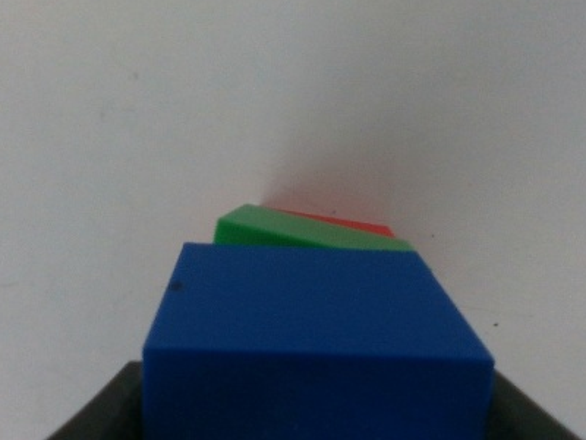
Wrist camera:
(1) From this vantage point, how far off is the spot at x=100, y=402? Reply in plain English.
Solution: Depth: 9.8 centimeters.
(2) How much distance separates the camera from the spot at x=513, y=335? Reply in plain English.
Solution: Its depth is about 24.7 centimeters.
(3) Measure the straight-line distance from the spot at x=513, y=335 to the spot at x=569, y=129. Reply in plain English.
Solution: Roughly 7.6 centimeters in a straight line.
(4) Is it the case that the spot at x=415, y=144 is closer to the camera than the spot at x=251, y=220? Write 1 for yes and 0 for no.
Solution: 0
(5) Determine the distance from the spot at x=107, y=165 to the spot at x=100, y=402. Reply in plain English.
Solution: I'd say 16.5 centimeters.
(6) Work out how far the spot at x=251, y=220 is from the spot at x=59, y=253. Reply in plain English.
Solution: Estimated: 10.6 centimeters.
